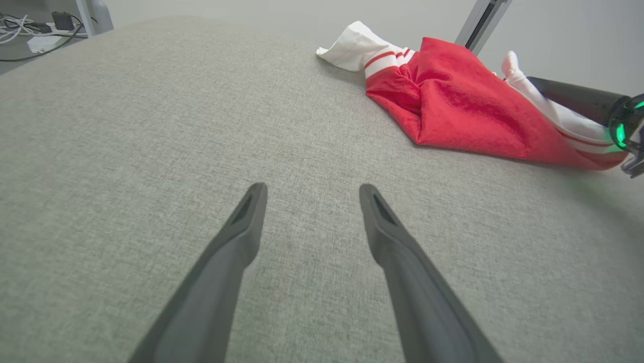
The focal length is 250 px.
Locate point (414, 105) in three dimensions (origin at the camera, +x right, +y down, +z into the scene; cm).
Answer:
(8.7, -6.4, 23.2)

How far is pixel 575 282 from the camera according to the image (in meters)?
0.154

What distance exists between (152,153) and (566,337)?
0.275m

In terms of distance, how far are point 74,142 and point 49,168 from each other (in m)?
0.023

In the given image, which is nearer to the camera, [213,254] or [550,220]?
[213,254]

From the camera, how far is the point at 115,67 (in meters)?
0.228

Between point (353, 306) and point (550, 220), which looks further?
point (550, 220)

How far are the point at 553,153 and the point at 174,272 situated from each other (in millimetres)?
316

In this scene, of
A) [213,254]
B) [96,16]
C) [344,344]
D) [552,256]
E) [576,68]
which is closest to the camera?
[213,254]

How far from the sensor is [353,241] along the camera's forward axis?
14.6cm

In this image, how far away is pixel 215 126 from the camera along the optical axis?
0.187m

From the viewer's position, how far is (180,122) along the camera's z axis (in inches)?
7.26

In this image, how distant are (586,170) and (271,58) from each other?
368 millimetres

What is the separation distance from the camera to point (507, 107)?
0.215m

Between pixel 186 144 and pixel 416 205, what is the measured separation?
165mm

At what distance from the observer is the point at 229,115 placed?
19.9 cm

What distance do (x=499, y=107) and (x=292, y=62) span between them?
8.61 inches

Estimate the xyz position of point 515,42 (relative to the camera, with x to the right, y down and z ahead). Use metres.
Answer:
(0.486, -0.327, 0.598)

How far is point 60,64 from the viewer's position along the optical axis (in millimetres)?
219

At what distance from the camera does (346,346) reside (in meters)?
0.113

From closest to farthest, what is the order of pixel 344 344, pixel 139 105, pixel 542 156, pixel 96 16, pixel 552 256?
pixel 344 344 < pixel 552 256 < pixel 139 105 < pixel 542 156 < pixel 96 16

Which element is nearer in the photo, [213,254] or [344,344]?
[213,254]

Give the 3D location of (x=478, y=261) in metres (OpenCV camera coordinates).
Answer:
(0.098, 0.055, 0.152)
